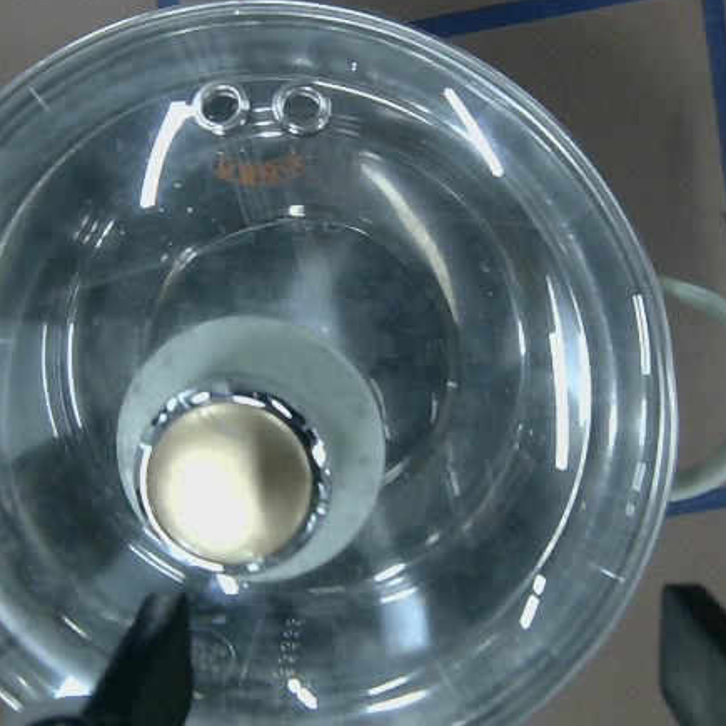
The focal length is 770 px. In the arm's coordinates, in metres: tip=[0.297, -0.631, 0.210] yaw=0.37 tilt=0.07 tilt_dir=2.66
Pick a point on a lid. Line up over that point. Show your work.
Lid: at (267, 259)
Where the gripper would land: (411, 448)
Error right in the picture ≈ -0.059 m
Error up in the picture ≈ 0.081 m
Picture right, in the arm's axes = (cos(yaw), sin(yaw)) = (cos(0.37), sin(0.37)) = (0.932, 0.362)
Picture up, in the arm's axes = (-sin(yaw), cos(yaw)) = (-0.362, 0.932)
Move = error right × picture right + error up × picture up = -0.059 × (0.932, 0.362) + 0.081 × (-0.362, 0.932) = (-0.084, 0.054) m
Target = tip + move = (0.297, -0.631) + (-0.084, 0.054) = (0.213, -0.577) m
Distance to move = √((-0.084)² + 0.054²) = 0.100 m
Already lined up (within 0.02 m)? 0.100 ≥ 0.02, so no
